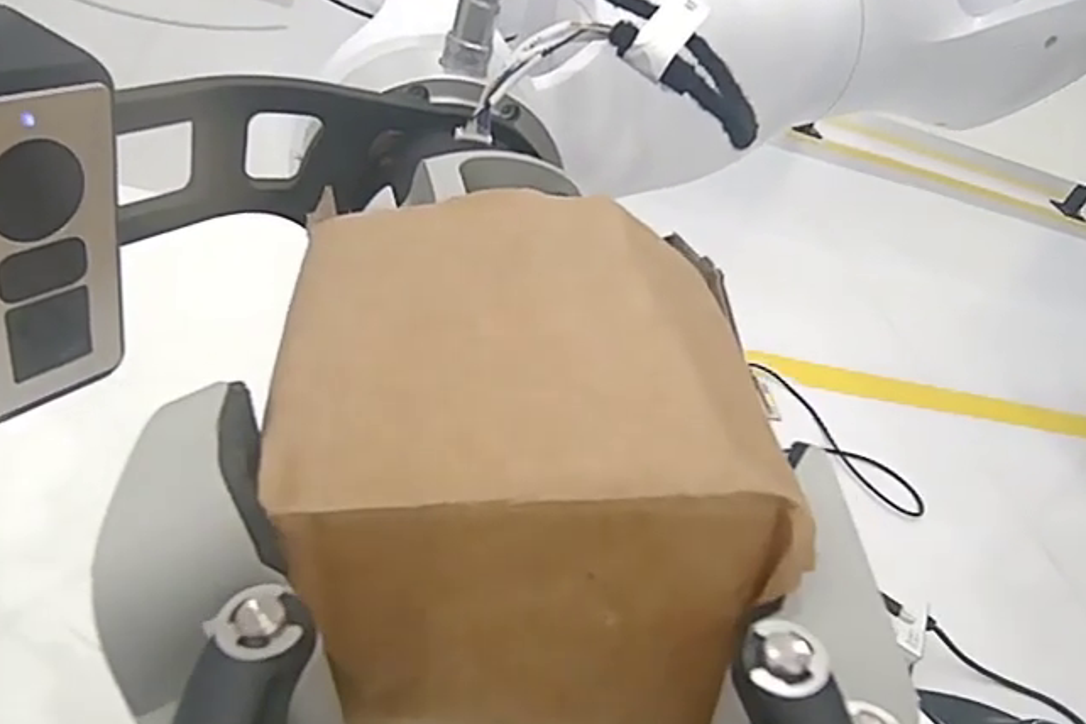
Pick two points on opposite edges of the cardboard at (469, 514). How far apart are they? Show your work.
Physical size ≈ 6.5 cm
Edge pixels: (265, 505), (811, 530)
Size in the image = √((811 - 265)² + (530 - 505)²) = 547 px
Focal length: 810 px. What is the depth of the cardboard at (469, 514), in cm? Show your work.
Distance from the camera = focal length × physical size / size in the image = 810 × 6.5 / 547 = 9.6 cm
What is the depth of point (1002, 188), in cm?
338.3
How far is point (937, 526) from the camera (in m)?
1.616
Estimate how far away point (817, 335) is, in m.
2.025
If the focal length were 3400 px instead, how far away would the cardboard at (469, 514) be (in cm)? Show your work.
Distance from the camera = focal length × physical size / size in the image = 3400 × 6.5 / 547 = 40.4 cm
